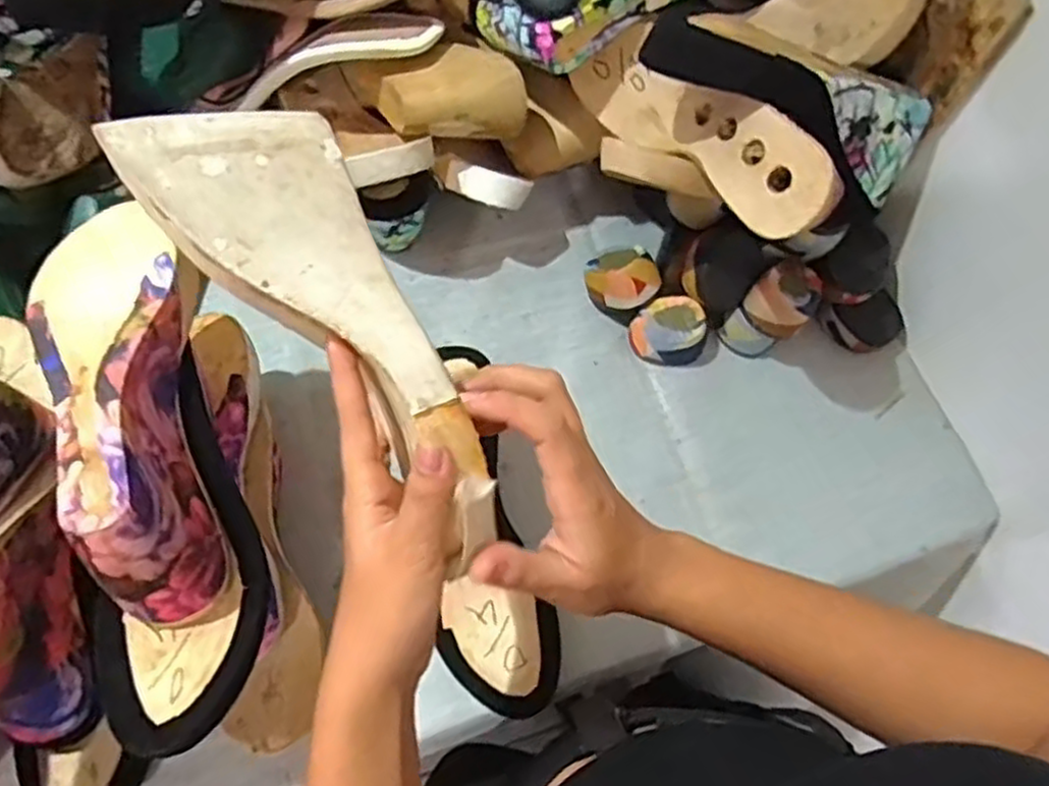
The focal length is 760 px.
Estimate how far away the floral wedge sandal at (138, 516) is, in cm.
38.4
